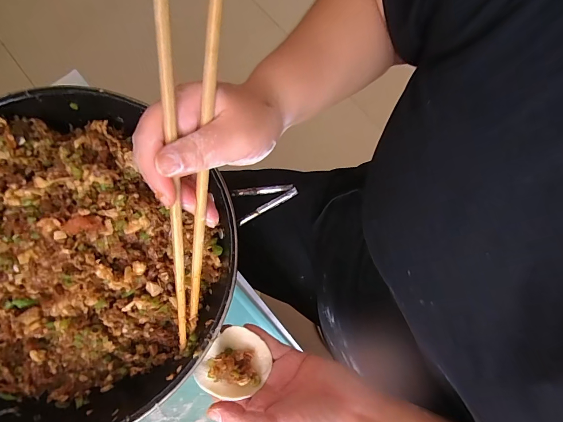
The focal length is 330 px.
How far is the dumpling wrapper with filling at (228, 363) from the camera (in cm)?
27.1
